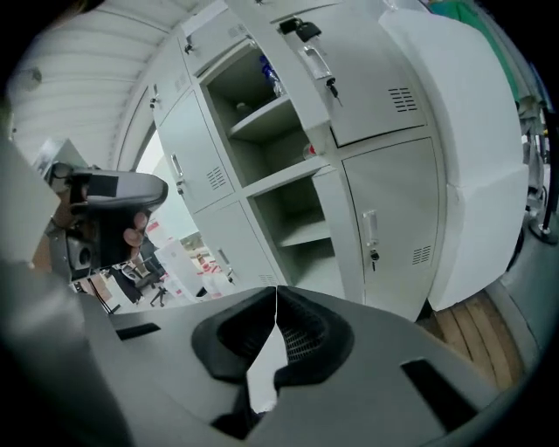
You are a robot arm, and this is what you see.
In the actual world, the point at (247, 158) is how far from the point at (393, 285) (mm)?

Looks like 740 mm.

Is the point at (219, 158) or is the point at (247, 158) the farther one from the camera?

The point at (247, 158), it's more distant.

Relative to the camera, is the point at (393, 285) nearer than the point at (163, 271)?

yes

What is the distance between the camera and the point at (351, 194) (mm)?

I'd estimate 309 mm.

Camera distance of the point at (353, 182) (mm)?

I'd estimate 296 mm.

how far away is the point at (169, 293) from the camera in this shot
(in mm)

It's roughly 1771 mm from the lens.

